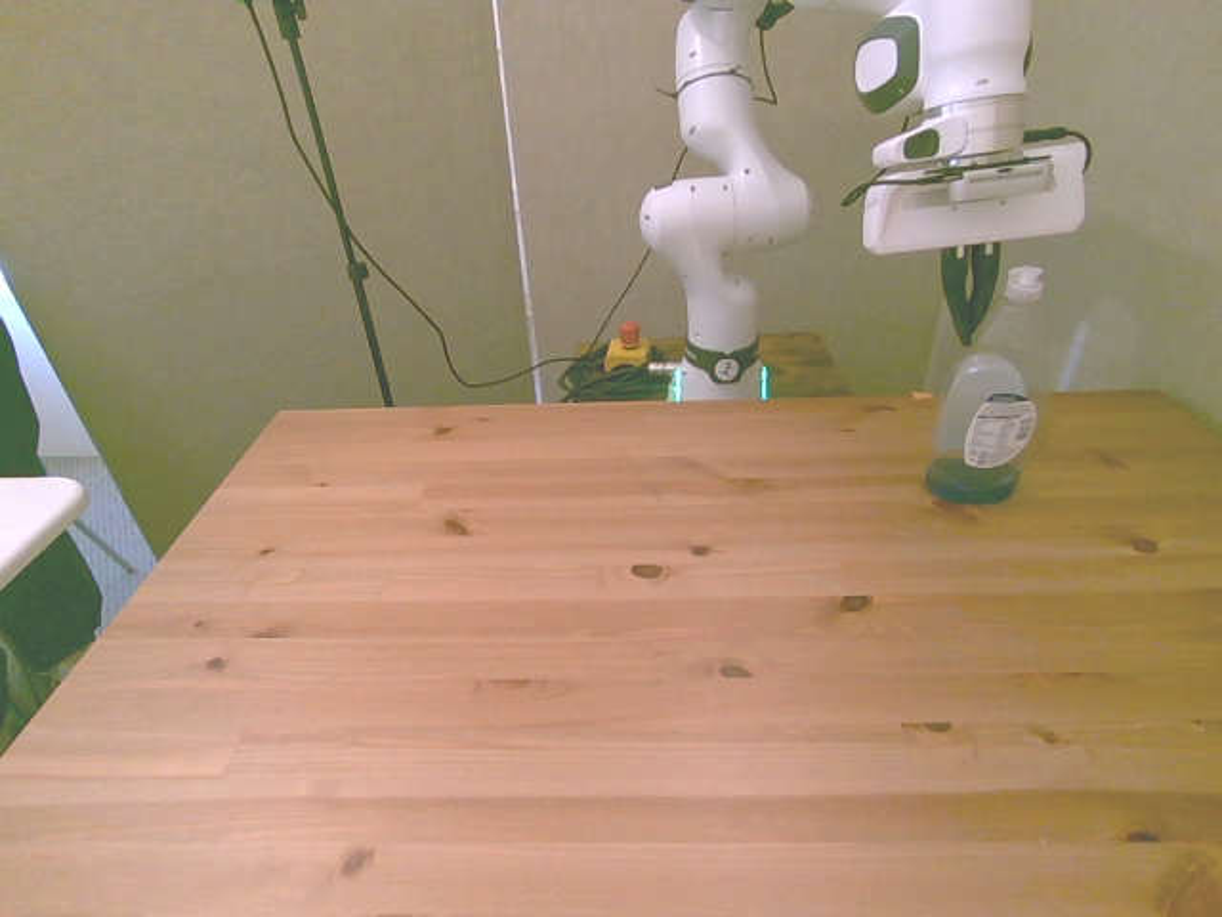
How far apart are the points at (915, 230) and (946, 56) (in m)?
0.147
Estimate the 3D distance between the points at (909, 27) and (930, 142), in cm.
11.0
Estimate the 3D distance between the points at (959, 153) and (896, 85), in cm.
9.9
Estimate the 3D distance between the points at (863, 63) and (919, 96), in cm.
6.8
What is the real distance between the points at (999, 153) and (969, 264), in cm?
10.0
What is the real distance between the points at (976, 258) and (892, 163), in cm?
12.7
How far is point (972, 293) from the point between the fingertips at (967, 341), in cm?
4.8
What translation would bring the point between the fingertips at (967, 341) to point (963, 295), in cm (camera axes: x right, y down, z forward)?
-1.5, -4.1, -2.4
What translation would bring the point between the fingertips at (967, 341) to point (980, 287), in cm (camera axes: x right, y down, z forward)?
0.0, -4.8, -2.7
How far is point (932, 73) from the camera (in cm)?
68.1
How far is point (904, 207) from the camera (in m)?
0.703
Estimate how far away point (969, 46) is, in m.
0.643
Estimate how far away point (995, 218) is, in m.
0.701
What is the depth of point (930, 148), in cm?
67.2
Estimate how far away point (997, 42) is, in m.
0.635
